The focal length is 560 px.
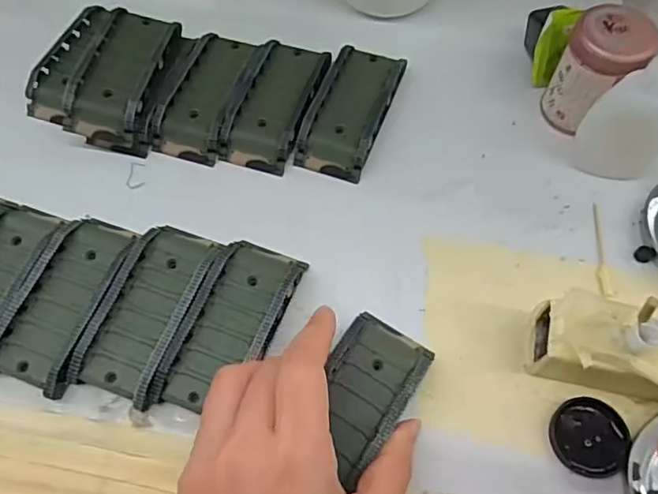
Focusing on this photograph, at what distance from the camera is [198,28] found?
0.389 metres

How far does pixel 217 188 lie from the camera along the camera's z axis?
0.342 m

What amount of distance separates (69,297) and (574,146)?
30.3 centimetres

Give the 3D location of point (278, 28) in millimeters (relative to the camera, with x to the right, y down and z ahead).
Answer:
(-35, -153, 391)

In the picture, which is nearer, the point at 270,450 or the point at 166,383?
the point at 270,450

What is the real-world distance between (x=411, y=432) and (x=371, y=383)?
0.095 ft

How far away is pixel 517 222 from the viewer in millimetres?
326

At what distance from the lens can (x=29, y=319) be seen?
0.958ft

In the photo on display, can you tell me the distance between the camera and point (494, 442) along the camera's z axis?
0.886 feet

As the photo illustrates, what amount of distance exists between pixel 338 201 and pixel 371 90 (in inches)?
3.14

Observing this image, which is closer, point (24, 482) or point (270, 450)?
point (270, 450)

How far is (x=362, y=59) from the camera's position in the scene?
0.374 m

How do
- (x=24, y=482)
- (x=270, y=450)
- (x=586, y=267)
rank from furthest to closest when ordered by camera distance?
1. (x=586, y=267)
2. (x=24, y=482)
3. (x=270, y=450)

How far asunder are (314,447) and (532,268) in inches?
6.88

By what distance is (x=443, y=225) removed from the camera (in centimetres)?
32.6

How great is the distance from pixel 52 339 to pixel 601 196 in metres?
0.318

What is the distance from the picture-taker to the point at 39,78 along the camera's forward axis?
36.7cm

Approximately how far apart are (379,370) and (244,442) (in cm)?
8.7

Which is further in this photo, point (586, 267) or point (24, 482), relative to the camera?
point (586, 267)

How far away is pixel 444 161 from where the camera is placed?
34.7cm

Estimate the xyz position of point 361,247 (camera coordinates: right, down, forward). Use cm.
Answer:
(1.9, 0.0, 32.0)

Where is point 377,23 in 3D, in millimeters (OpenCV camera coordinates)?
(35, -161, 401)

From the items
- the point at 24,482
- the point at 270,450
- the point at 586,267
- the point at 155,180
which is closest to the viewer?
the point at 270,450
